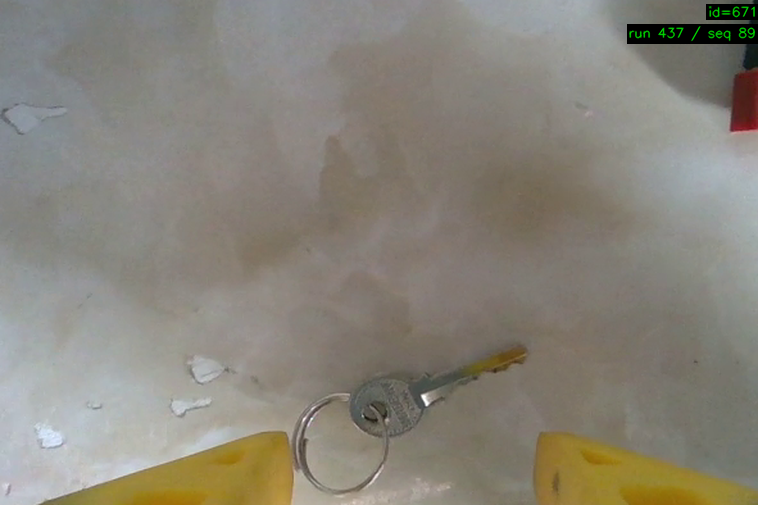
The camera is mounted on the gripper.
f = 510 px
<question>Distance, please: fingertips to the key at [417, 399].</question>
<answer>1.9 cm from the fingertips.</answer>
